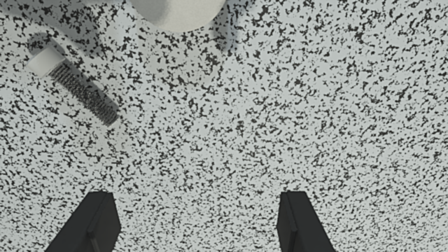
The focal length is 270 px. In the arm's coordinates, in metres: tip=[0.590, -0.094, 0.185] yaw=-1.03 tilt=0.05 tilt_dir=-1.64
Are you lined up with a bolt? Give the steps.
Bolt: at (54, 69)
Where the gripper would land: (202, 105)
Offset right in the picture ≈ -0.088 m
Offset up in the picture ≈ 0.033 m
Picture right, in the arm's axes = (cos(yaw), sin(yaw)) = (cos(-1.03), sin(-1.03)) = (0.515, -0.857)
Picture up, in the arm's axes = (-sin(yaw), cos(yaw)) = (0.857, 0.515)
Move = offset right * picture right + offset up * picture up = -0.088 * (0.515, -0.857) + 0.033 * (0.857, 0.515) = (-0.017, 0.092) m
New position = tip + move = (0.590, -0.094) + (-0.017, 0.092) = (0.573, -0.002) m
Distance to move = sqrt((-0.017)^2 + 0.092^2) = 0.094 m
Lined up (within 0.02 m)? 0.094 >= 0.02, so no
